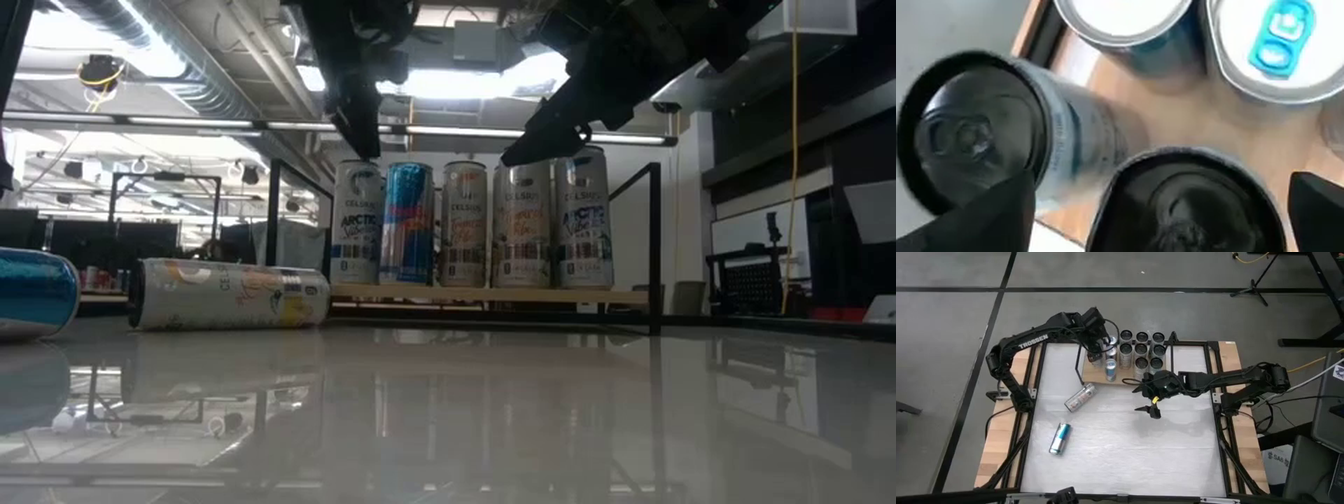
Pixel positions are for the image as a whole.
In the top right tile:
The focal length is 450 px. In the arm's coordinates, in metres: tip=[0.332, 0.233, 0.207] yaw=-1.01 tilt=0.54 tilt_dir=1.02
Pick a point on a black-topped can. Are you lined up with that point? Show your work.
Black-topped can: at (1184, 240)
Spot straight below the gripper: (1166, 187)
Offset right in the picture ≈ 0.005 m
Offset up in the picture ≈ -0.013 m
Picture right, in the arm's axes = (cos(yaw), sin(yaw)) = (cos(-1.01), sin(-1.01)) = (0.532, -0.847)
Picture up, in the arm's axes = (-sin(yaw), cos(yaw)) = (0.847, 0.532)
Move = offset right × picture right + offset up × picture up = 0.005 × (0.532, -0.847) + (-0.013) × (0.847, 0.532) = (-0.008, -0.011) m
Target = tip + move = (0.332, 0.233) + (-0.008, -0.011) = (0.324, 0.222) m
Length of the move = √((-0.008)² + (-0.011)²) = 0.014 m
Lined up (within 0.02 m)? 0.014 < 0.02, so yes
